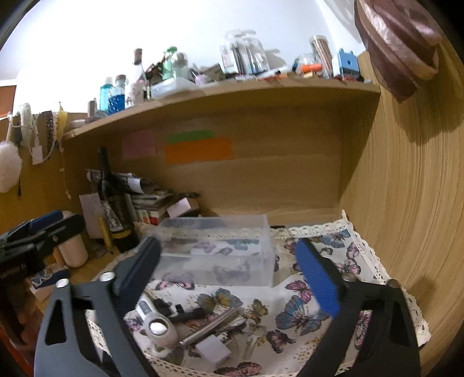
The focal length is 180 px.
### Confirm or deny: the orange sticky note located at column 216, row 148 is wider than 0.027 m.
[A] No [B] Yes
B

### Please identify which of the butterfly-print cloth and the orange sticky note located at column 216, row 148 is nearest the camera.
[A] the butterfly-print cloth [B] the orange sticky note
A

